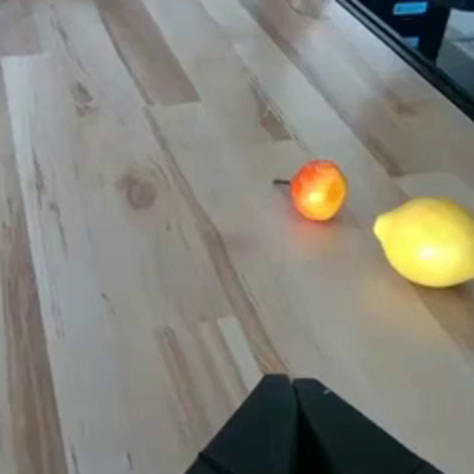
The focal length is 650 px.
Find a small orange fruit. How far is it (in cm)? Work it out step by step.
Position in the image: (317, 193)
Edges: (319, 161), (319, 221)
Span in pixels = 221 - 161 = 60 px
True span: about 3.3 cm
Distance = focal length * true span / span in pixels = 650 * 3.3 / 60 = 35.8 cm
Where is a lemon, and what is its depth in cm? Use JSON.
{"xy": [439, 243], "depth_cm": 31.3}
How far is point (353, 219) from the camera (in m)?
0.376
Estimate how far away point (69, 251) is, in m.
0.342
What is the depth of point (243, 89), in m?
0.485
